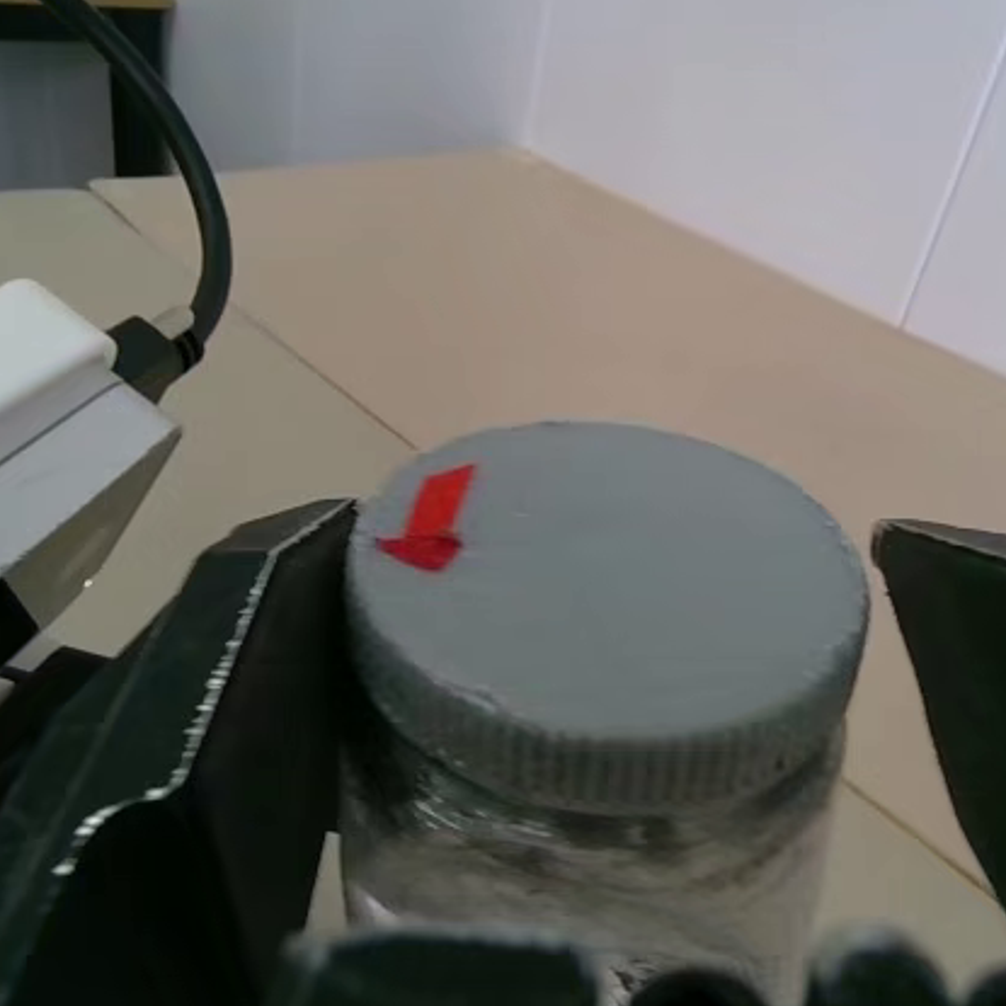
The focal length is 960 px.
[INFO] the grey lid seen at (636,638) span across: 0.042 metres
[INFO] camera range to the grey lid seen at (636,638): 0.074 metres
